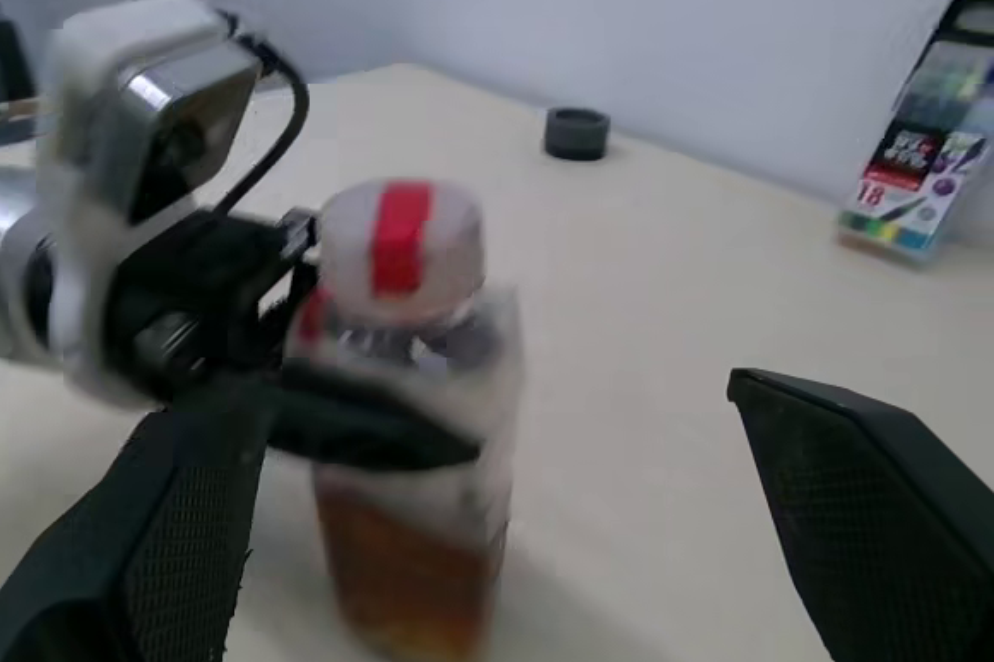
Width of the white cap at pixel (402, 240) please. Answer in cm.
around 3.9cm
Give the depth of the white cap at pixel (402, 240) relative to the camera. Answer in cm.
around 15.3cm
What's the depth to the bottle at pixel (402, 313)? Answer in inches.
around 6.4in
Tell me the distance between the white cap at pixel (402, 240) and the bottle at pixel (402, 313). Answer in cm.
around 1.9cm
